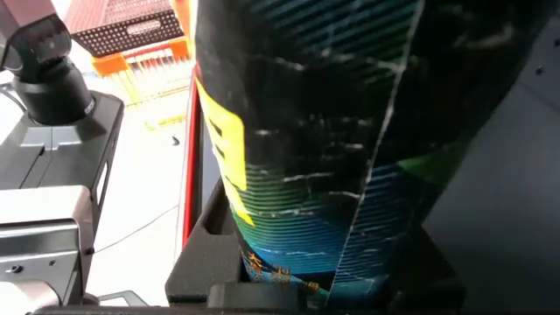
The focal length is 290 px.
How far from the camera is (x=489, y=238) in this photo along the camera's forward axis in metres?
0.179

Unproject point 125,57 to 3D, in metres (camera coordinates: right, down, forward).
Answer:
(-0.374, -0.244, 0.692)

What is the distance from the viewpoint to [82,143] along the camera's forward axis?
0.421 meters

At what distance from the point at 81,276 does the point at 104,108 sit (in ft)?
0.882

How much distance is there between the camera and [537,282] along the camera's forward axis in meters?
0.159

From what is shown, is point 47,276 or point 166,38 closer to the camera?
point 47,276

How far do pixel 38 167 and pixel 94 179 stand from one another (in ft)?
0.249

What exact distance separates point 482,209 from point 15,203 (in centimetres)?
47.4

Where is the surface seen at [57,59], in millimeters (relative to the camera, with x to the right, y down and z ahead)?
(-303, -134, 387)

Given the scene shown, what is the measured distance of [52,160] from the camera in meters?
0.392

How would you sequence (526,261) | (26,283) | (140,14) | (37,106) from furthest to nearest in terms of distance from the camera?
1. (140,14)
2. (37,106)
3. (26,283)
4. (526,261)

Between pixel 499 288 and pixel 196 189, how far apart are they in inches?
7.54

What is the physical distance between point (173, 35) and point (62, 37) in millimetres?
328

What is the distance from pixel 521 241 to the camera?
17.5 centimetres

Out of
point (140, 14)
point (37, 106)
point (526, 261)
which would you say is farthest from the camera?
point (140, 14)

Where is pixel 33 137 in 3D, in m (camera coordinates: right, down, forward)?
(-0.354, -0.028, 0.409)

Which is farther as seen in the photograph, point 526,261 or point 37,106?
point 37,106

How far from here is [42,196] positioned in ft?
1.135

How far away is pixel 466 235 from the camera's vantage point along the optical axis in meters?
0.182

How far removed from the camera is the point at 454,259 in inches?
6.84

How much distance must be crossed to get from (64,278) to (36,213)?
0.086 m

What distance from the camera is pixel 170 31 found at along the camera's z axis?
2.202 feet
